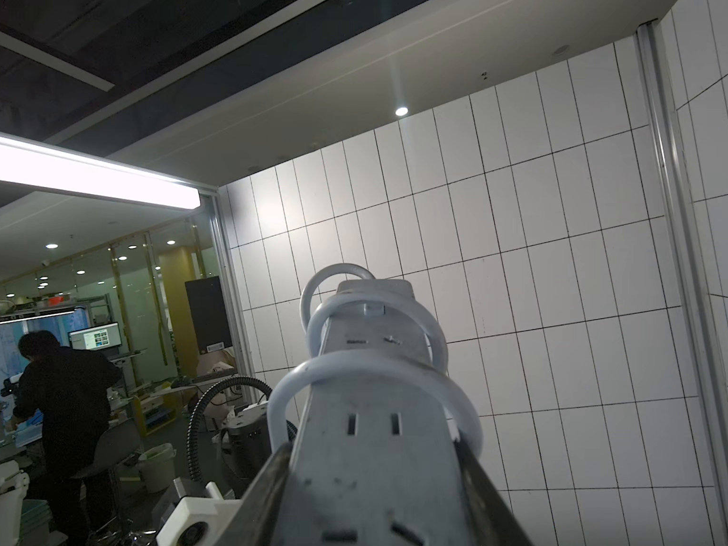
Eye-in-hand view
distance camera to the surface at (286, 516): 66 millimeters
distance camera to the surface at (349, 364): 102 millimeters
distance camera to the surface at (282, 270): 854 millimeters
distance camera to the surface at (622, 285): 617 millimeters
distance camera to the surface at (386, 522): 63 millimeters
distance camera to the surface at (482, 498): 74 millimeters
